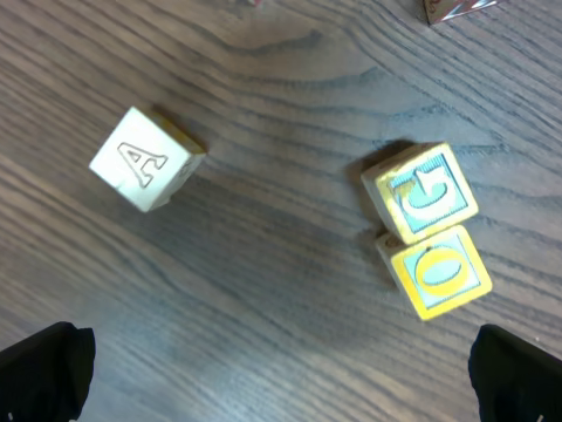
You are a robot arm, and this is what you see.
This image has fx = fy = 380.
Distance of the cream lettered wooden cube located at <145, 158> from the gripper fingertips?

approximately 8.8 cm

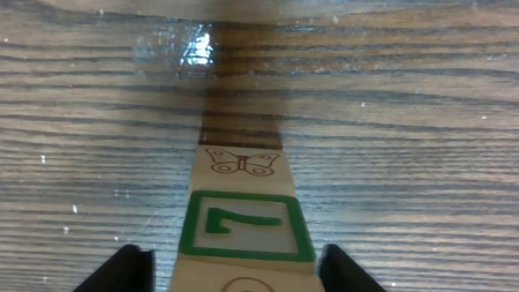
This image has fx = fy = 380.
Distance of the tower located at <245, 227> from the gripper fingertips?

approximately 1.5 cm

